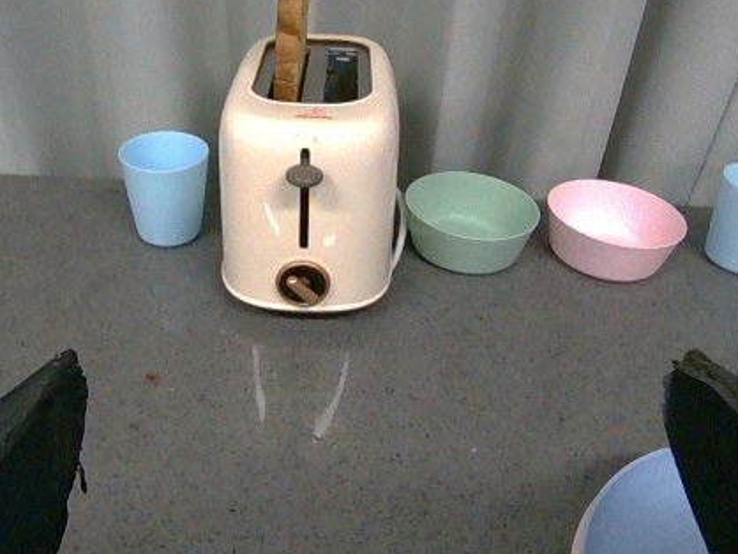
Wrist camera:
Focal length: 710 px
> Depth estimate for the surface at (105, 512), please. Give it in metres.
The camera is 0.401 metres from the surface at (105, 512).
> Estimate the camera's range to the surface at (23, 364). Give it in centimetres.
I'd estimate 49.1 centimetres.
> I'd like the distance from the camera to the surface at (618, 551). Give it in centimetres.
It's roughly 39.3 centimetres from the lens.
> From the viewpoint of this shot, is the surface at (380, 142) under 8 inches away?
No
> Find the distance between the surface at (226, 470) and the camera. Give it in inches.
17.1 inches, roughly.
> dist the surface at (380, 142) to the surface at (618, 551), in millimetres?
It's about 280 millimetres.
